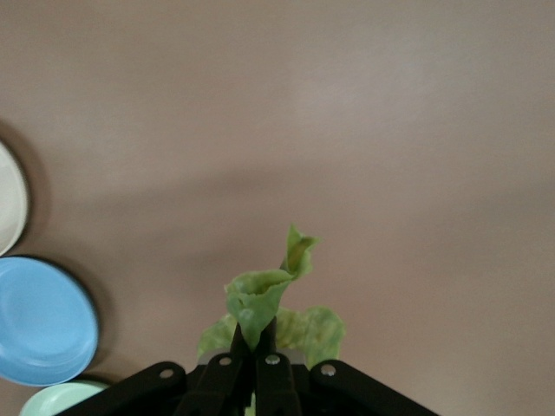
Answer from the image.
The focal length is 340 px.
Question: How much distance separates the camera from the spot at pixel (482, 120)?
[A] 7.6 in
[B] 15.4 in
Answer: B

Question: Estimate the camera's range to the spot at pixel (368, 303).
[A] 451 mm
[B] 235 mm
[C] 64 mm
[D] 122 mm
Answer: A

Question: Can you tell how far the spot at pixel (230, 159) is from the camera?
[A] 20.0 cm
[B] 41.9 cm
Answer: B

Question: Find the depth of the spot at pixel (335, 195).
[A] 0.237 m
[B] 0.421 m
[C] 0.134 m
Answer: B

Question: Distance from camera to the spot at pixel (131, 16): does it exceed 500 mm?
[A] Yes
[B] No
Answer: B

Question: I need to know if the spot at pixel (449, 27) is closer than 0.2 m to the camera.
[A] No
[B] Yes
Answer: A

